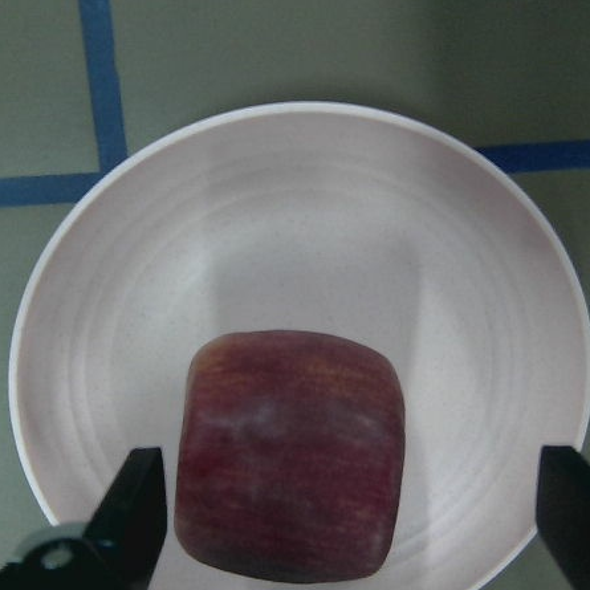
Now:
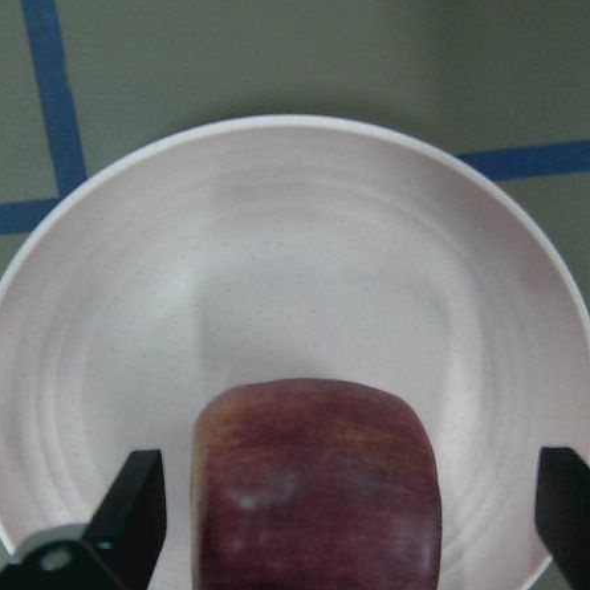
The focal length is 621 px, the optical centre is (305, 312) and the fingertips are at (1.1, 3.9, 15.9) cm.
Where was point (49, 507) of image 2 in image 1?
[75, 462]
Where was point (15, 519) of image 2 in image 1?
[45, 470]
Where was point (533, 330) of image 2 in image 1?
[532, 309]
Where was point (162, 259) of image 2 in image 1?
[193, 232]
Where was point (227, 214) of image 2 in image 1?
[252, 192]
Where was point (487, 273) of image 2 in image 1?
[489, 254]
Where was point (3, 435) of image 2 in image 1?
[37, 392]
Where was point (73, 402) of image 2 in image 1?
[103, 364]
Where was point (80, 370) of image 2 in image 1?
[111, 334]
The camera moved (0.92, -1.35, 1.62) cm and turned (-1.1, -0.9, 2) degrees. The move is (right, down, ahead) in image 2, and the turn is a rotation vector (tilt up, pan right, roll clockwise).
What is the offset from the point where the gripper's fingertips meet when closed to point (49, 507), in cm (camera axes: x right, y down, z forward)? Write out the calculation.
In image 1: (75, 462)
Lens distortion: small
Corrected for the turn = (75, 462) rotated by (1.1, 0.9, -2) degrees = (92, 456)
Shift in y = 456 - 507 = -51 px
Pixels from centre = 456 - 312 = 144 px
Depth = (focal length × move down - pixels from centre × move ahead) / shift = (621 × (-1.35) - 144 × 1.62) / (-51) = (-838.35 - 233.28) / (-51) = -1071.63 / (-51) = 21.0 cm
Right of the camera = (x - centre x) × depth / focal length = (49 - 305) × 21.0 / 621 = -8.7 cm
Down from the camera = (y - centre y) × depth / focal length = (507 - 312) × 21.0 / 621 = 6.6 cm
From the fingertips = (right, down, depth) - fingertips = (-8.7, 6.6, 21.0) - (1.1, 3.9, 15.9) = (-9.8, 2.7, 5.1) cm
Between the fingers? no
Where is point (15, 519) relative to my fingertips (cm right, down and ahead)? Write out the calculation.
In image 1: (45, 470)
Lens distortion: small
Corrected for the turn = (45, 470) rotated by (1.1, 0.9, -2) degrees = (63, 465)
Shift in y = 465 - 519 = -54 px
Pixels from centre = 465 - 312 = 153 px
Depth = (focal length × move down - pixels from centre × move ahead) / shift = (621 × (-1.35) - 153 × 1.62) / (-54) = (-838.35 - 247.86) / (-54) = -1086.21 / (-54) = 20.1 cm
Right of the camera = (x - centre x) × depth / focal length = (15 - 305) × 20.1 / 621 = -9.4 cm
Down from the camera = (y - centre y) × depth / focal length = (519 - 312) × 20.1 / 621 = 6.7 cm
From the fingertips = (right, down, depth) - fingertips = (-9.4, 6.7, 20.1) - (1.1, 3.9, 15.9) = (-10.5, 2.8, 4.2) cm
Between the fingers? no
